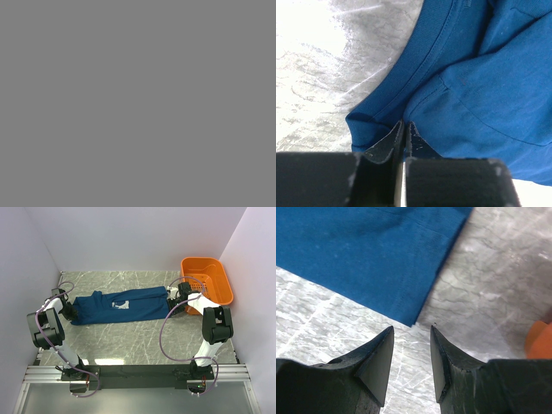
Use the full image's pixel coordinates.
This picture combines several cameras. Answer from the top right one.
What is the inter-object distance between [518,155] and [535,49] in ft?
0.41

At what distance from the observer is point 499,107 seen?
160 millimetres

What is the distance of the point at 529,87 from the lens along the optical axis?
0.485 ft

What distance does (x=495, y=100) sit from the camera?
15.5cm

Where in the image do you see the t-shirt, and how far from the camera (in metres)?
(483, 77), 0.140 metres

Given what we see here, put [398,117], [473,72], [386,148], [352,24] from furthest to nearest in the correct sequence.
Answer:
[398,117] > [473,72] > [352,24] > [386,148]

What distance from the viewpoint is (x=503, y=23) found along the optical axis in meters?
0.12

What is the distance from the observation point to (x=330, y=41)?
4.42 inches

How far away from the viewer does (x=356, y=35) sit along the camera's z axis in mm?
113

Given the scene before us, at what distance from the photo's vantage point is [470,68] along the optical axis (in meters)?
0.13

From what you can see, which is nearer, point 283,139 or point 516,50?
point 516,50

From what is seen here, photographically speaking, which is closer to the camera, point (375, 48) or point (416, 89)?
point (375, 48)

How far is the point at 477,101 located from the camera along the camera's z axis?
0.15 meters

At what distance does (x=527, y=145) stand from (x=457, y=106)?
10.7 cm

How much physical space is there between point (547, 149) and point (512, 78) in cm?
12.8

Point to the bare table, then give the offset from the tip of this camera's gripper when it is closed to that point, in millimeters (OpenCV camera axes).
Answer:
(319, 77), offset (-64, -38, -24)

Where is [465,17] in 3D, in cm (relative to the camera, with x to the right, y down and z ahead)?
(3.7, -6.2, 11.9)

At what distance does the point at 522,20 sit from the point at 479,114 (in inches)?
3.32

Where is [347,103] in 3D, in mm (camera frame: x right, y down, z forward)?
(-55, -1, 143)
